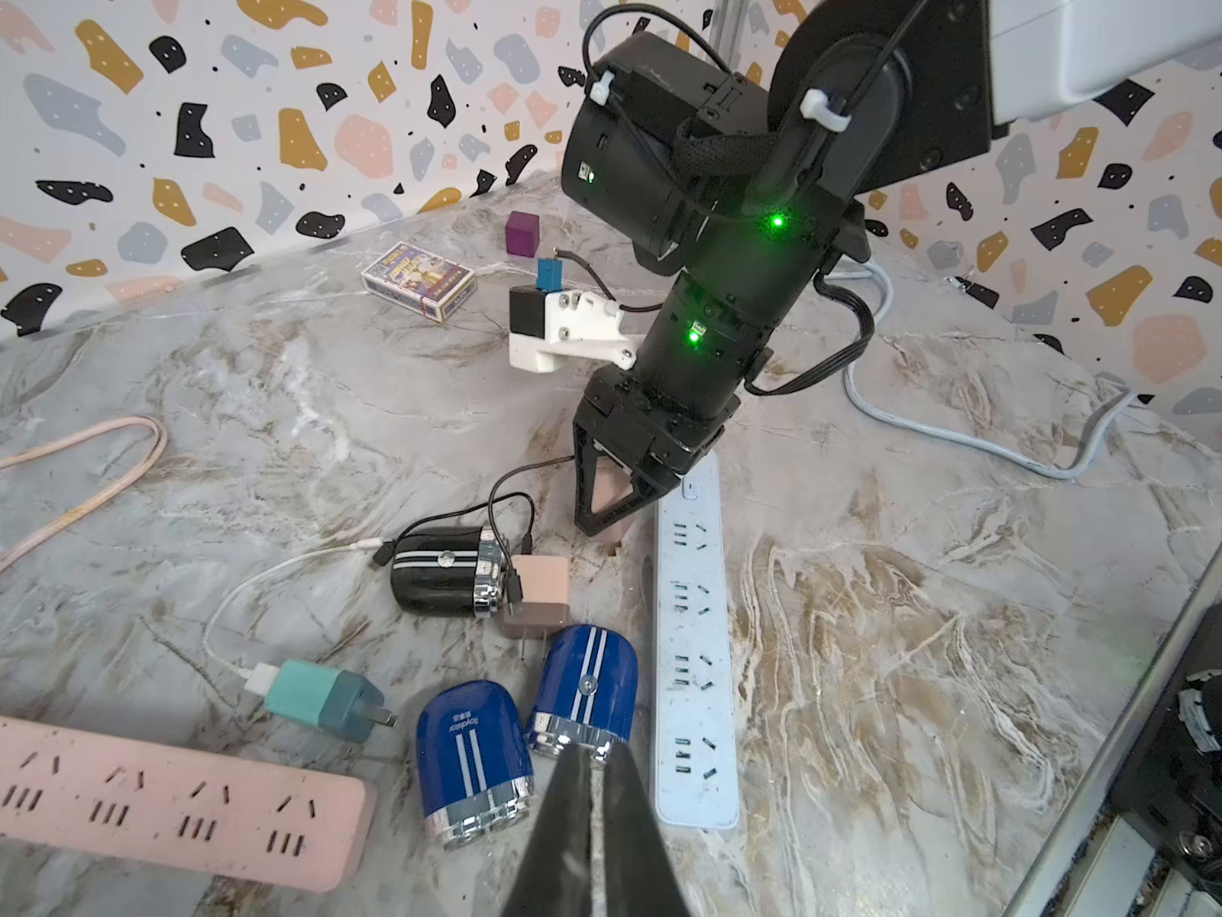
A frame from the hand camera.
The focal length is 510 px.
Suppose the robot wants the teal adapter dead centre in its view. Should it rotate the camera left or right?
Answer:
Left.
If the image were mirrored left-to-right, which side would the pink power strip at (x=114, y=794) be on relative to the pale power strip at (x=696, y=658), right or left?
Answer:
Right.
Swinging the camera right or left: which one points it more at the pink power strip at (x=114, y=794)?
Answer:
Left.
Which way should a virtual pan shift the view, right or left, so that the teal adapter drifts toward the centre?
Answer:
Left.
